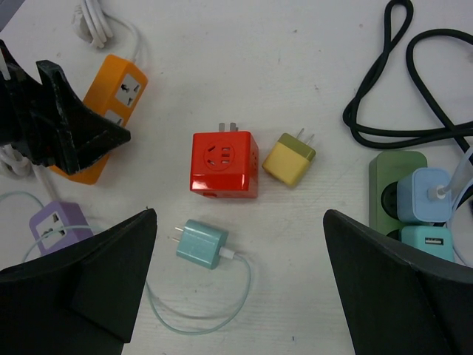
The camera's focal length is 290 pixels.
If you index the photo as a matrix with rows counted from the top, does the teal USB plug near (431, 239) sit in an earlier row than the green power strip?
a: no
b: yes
a
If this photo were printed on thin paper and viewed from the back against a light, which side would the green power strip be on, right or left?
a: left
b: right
a
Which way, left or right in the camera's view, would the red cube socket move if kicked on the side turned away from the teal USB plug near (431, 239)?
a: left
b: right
b
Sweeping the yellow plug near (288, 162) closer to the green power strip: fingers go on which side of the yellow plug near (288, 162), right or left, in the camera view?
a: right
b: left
b
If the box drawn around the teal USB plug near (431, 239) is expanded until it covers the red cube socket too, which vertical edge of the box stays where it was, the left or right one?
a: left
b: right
b
